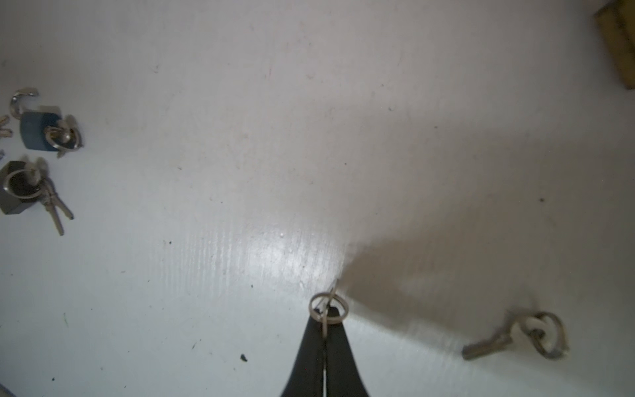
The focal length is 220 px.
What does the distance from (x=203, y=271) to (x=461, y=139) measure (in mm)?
151

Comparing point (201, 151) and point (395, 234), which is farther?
point (201, 151)

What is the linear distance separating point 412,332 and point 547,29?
124 millimetres

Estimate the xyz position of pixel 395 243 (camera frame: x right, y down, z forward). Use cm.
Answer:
(3.2, 2.2, 10.2)

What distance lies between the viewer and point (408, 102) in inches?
3.65

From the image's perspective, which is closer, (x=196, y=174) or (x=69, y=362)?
(x=196, y=174)

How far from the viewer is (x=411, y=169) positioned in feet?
0.31

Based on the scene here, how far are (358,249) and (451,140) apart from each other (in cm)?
6.0

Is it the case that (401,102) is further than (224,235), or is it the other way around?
(224,235)

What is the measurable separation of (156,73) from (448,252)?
177mm

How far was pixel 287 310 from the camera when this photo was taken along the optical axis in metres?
0.12

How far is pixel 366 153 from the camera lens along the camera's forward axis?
10.0cm

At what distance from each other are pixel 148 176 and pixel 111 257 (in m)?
0.07

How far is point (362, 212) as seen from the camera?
0.341 feet

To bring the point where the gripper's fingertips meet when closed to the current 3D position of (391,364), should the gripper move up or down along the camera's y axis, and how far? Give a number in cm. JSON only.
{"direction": "down", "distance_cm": 2.9}

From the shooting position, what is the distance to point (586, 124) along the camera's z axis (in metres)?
0.08

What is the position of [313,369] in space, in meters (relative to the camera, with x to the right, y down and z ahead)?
(-0.004, 0.046, 0.063)

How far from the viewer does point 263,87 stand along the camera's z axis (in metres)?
0.11

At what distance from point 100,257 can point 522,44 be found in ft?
0.87

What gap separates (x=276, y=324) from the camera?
0.13 m

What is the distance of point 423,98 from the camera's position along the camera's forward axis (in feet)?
0.30

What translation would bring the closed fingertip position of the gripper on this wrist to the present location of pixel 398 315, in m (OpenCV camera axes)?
(0.036, 0.004, 0.011)

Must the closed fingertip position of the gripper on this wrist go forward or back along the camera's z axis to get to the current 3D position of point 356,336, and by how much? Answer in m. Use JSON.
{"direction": "forward", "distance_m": 0.019}

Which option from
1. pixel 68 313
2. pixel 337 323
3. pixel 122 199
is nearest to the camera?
pixel 337 323

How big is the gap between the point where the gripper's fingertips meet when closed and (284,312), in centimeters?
3.8

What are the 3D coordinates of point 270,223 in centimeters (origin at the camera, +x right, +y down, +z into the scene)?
(-2.9, 1.5, 11.8)

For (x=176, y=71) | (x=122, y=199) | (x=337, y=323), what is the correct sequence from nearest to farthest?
(x=337, y=323), (x=176, y=71), (x=122, y=199)
